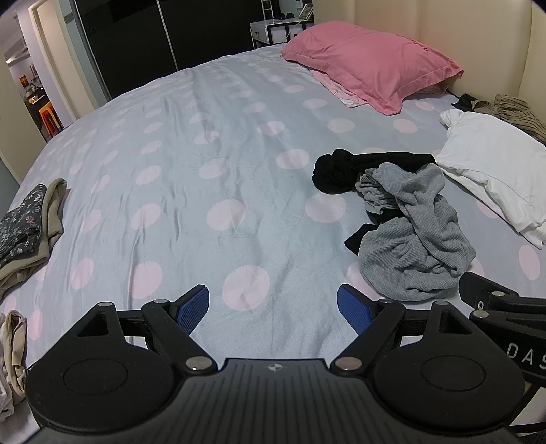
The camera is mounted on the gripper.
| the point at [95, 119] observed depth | 992 mm. |
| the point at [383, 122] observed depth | 580 mm. |
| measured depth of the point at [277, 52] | 1156 mm. |
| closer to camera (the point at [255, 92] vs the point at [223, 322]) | The point at [223, 322]. |
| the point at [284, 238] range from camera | 392 mm. |
